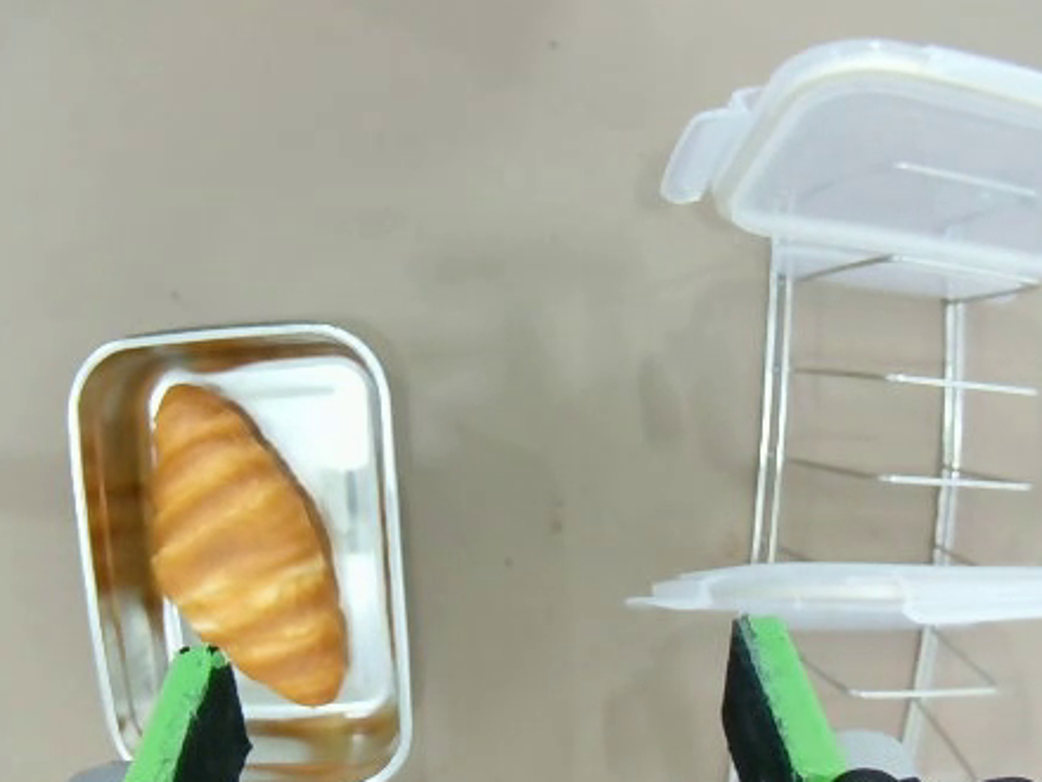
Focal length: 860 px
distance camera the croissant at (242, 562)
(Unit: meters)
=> 0.327 meters.
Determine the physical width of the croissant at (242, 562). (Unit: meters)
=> 0.069 meters.
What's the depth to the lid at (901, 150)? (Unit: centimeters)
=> 24.3 centimeters.
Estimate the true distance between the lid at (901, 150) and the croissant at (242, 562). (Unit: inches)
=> 11.0 inches.
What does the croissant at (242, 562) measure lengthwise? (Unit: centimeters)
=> 13.0 centimeters.
